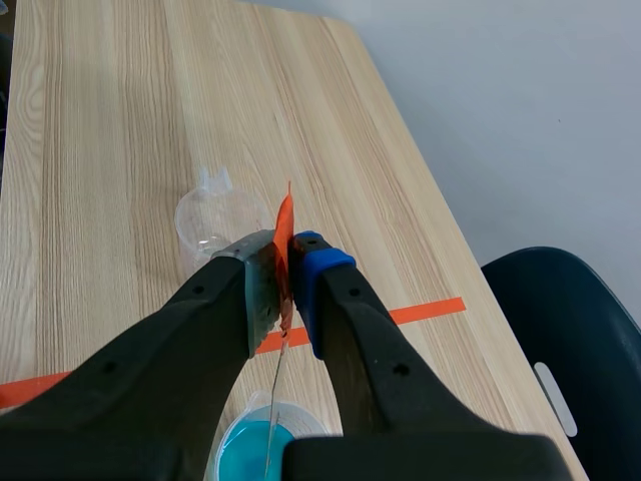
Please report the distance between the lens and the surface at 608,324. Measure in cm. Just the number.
55.1
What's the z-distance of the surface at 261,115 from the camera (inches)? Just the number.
24.1
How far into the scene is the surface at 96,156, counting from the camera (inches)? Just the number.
18.8
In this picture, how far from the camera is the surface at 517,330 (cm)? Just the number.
62.8
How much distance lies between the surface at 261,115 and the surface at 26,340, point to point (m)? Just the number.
0.422
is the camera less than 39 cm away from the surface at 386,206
no
